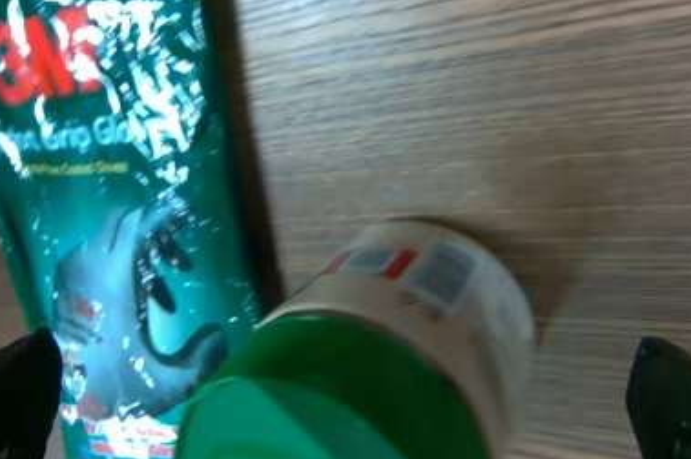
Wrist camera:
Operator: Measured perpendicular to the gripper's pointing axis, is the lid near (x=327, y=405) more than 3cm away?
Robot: no
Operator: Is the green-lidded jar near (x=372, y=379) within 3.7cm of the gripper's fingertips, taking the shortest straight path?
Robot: yes
